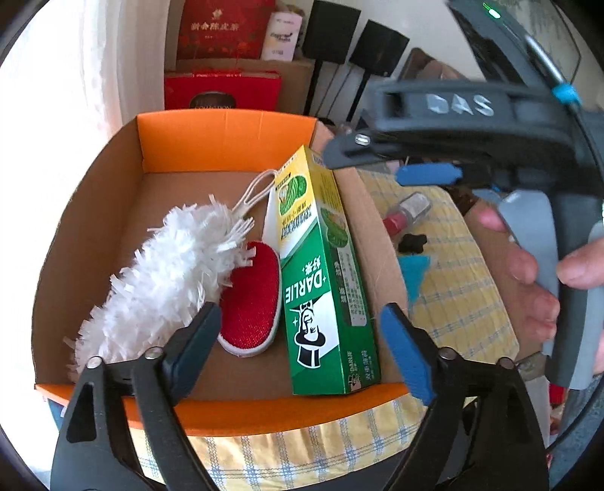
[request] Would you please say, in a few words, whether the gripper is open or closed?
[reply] The gripper is open
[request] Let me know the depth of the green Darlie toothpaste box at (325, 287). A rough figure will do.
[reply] That's 159 mm.
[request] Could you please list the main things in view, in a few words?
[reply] Open cardboard box, Darlie carton, red shoe-shaped item, fluffy white object, checked cloth, hand, gripper
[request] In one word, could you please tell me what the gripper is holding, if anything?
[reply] Nothing
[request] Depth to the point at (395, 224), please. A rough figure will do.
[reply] Estimated at 290 mm.
